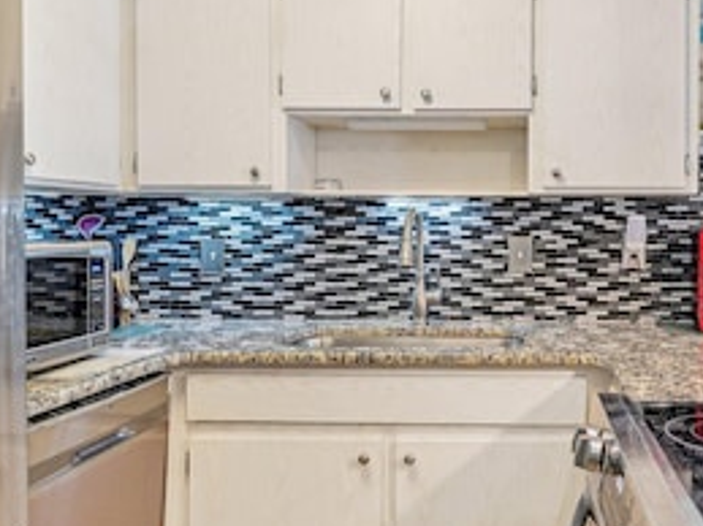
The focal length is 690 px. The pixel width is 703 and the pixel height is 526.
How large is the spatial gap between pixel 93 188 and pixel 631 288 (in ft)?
5.60

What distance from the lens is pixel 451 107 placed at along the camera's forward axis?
2138 millimetres

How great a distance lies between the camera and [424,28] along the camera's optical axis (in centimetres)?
215

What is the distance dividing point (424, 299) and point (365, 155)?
0.55 meters

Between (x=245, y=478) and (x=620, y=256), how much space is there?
1340mm

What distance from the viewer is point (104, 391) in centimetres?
179

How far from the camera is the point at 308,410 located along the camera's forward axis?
1.97 meters

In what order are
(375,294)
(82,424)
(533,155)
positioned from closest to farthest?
(82,424) → (533,155) → (375,294)

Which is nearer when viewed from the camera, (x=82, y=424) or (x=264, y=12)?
(x=82, y=424)

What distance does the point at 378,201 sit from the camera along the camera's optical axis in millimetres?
2458

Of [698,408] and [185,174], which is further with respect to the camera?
[185,174]

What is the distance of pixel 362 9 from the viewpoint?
86.7 inches

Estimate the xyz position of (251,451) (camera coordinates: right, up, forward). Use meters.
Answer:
(-0.23, -0.50, 2.01)

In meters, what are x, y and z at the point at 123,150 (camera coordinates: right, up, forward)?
(-0.66, 0.36, 2.41)

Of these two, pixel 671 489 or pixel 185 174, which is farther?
pixel 185 174

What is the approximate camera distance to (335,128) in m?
2.51

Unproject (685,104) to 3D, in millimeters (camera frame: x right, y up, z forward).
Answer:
(1027, 492, 1942)

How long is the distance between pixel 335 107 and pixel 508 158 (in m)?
0.61

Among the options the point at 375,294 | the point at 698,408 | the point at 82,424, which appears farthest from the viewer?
the point at 375,294

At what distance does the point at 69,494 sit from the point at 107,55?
1309 mm

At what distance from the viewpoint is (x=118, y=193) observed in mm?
2456

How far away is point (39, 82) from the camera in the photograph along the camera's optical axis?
207 cm

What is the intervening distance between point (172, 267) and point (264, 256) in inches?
12.4
